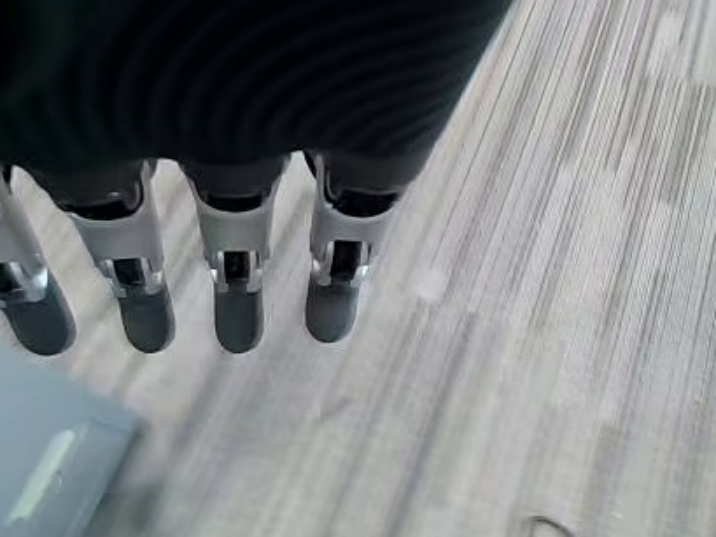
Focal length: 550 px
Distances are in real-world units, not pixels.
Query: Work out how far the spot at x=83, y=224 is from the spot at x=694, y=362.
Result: 73.5 centimeters
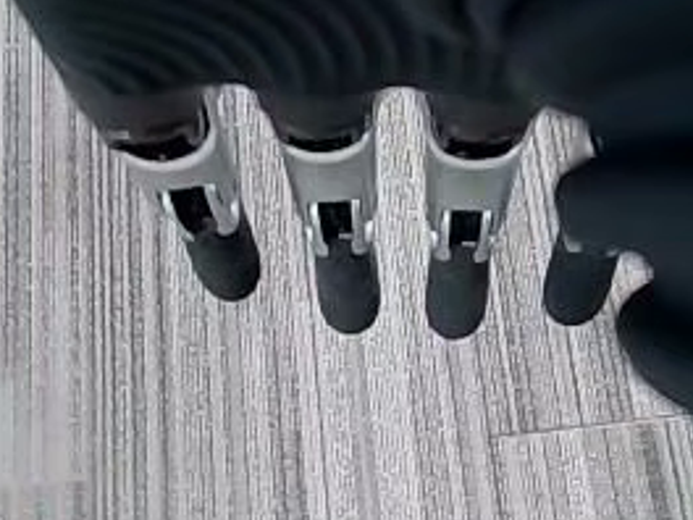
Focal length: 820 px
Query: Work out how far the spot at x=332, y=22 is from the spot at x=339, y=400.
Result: 50.1 centimeters
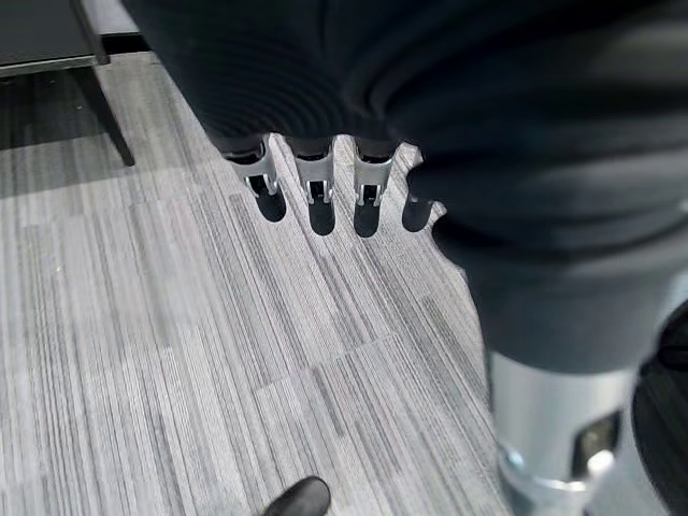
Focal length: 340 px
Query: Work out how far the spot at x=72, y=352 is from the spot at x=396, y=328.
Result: 53.5 centimeters
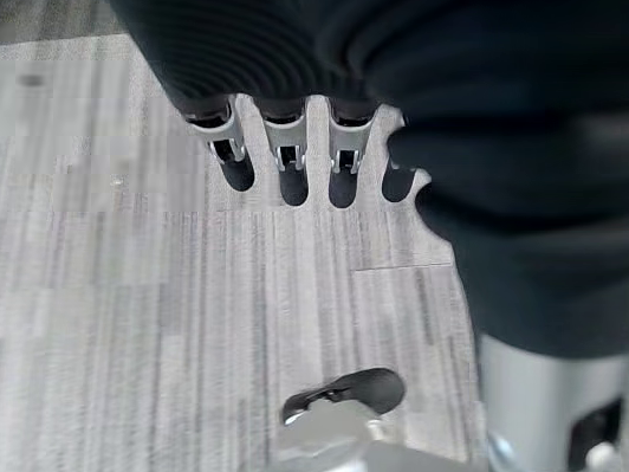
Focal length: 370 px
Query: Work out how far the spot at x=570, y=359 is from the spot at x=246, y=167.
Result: 14.6 centimeters
